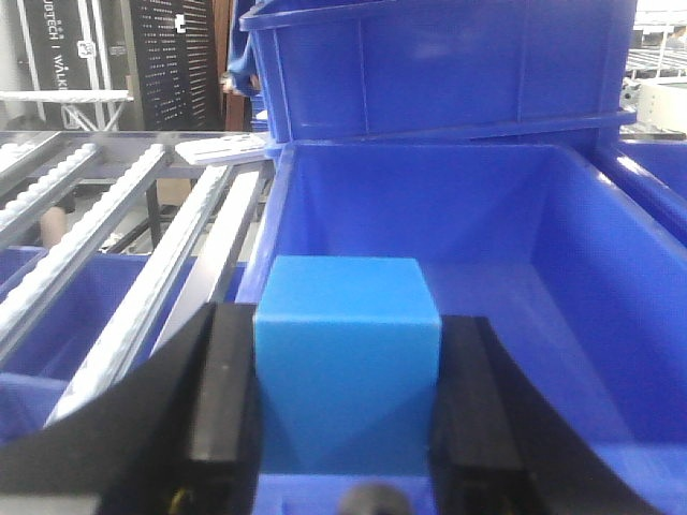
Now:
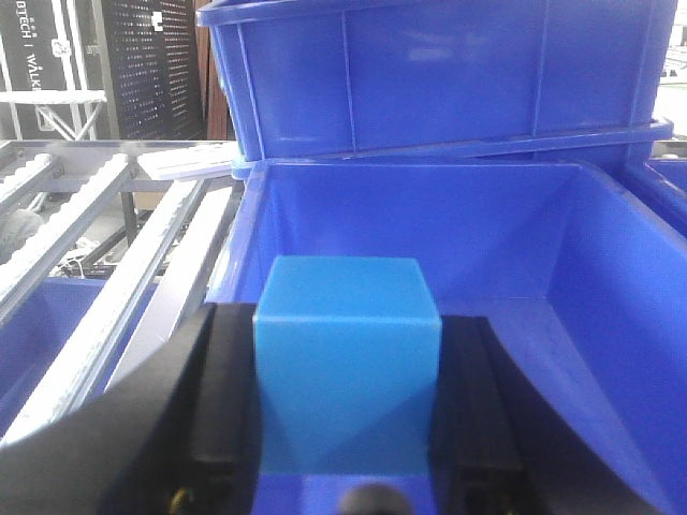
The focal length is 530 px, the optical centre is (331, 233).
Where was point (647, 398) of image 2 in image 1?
[604, 328]
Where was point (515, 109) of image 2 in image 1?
[503, 99]
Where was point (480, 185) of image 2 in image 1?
[473, 162]
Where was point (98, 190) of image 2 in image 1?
[139, 176]
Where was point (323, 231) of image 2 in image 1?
[341, 202]
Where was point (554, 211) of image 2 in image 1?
[536, 185]
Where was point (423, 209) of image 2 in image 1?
[425, 183]
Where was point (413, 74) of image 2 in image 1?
[417, 69]
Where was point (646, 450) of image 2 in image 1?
[603, 370]
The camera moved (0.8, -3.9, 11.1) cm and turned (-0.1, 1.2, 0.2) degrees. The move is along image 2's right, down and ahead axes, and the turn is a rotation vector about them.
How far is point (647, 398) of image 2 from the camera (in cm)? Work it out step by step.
In image 1: (604, 328)
Lens distortion: small
Corrected for the turn = (604, 328) rotated by (0.1, -1.2, -0.2) degrees = (590, 325)
Shift in y = 325 - 398 = -73 px
Pixels from centre = 325 - 233 = 92 px
Depth = (focal length × move down - pixels from centre × move ahead) / shift = (530 × (-3.9) - 92 × 11.1) / (-73) = (-2067 - 1021.2) / (-73) = -3088.2 / (-73) = 42.3 cm
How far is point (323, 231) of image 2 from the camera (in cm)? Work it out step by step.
In image 1: (341, 202)
Lens distortion: small
Corrected for the turn = (341, 202) rotated by (0.1, -1.2, -0.2) degrees = (330, 201)
Shift in y = 201 - 231 = -30 px
Pixels from centre = 201 - 233 = -32 px
Depth = (focal length × move down - pixels from centre × move ahead) / shift = (530 × (-3.9) - (-32) × 11.1) / (-30) = (-2067 - (-355.2)) / (-30) = -1711.8 / (-30) = 57.1 cm
